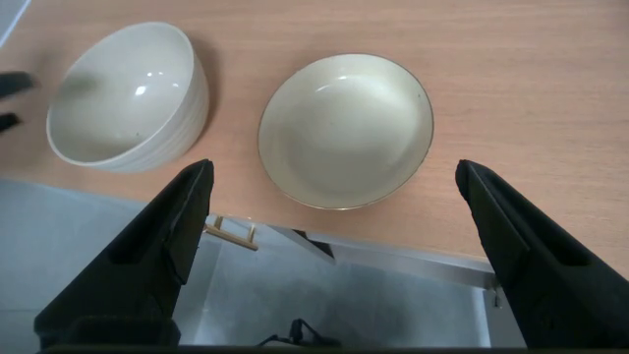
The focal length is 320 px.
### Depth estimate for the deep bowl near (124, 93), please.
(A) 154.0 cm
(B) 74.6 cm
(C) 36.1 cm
C

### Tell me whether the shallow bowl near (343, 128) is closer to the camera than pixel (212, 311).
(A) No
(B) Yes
B

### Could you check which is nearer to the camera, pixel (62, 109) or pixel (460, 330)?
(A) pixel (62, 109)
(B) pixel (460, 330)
A

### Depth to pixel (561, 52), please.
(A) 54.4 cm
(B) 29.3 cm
B

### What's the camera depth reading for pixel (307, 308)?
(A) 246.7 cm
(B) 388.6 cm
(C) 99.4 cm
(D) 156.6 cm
C

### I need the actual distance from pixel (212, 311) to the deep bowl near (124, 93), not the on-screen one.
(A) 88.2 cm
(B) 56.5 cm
A

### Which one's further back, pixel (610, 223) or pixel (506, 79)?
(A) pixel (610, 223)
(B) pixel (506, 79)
B

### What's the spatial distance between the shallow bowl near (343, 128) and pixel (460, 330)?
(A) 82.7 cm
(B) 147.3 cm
A

